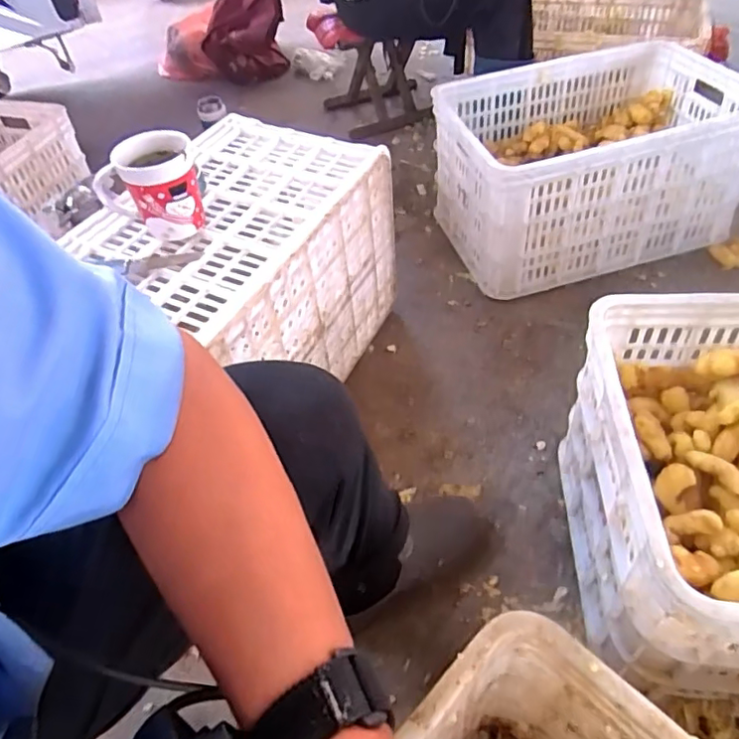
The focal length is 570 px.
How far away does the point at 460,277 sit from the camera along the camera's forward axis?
1.146m

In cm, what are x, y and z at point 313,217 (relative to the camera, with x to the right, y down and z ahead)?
(-7.6, -20.7, 74.2)

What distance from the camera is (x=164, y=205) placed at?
0.666m

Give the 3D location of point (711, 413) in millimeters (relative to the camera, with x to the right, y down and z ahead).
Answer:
(392, 45, 669)

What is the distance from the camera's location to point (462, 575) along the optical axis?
75.7 centimetres

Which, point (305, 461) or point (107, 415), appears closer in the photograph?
point (107, 415)

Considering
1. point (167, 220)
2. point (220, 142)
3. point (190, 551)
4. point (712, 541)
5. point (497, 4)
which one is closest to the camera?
point (190, 551)

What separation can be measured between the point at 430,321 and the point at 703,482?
0.557 m

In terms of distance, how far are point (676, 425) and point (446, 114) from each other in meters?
0.669

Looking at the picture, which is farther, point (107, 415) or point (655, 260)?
point (655, 260)

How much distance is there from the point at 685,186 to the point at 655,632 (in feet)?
2.652

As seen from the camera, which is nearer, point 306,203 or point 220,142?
point 306,203

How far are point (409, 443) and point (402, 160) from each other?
90.8cm

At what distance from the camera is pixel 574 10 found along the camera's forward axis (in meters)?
1.458

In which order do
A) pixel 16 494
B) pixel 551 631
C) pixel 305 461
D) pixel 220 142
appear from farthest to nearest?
pixel 220 142 → pixel 551 631 → pixel 305 461 → pixel 16 494

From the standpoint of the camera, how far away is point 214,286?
2.175 ft

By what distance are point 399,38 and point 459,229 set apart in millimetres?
554

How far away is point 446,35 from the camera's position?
1237 mm

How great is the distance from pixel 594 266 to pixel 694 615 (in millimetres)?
747

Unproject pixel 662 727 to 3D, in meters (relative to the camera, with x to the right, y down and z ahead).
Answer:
(0.192, 0.231, 0.409)

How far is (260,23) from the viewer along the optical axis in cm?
178.6

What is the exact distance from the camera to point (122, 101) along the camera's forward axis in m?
1.903

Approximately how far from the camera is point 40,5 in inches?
48.16
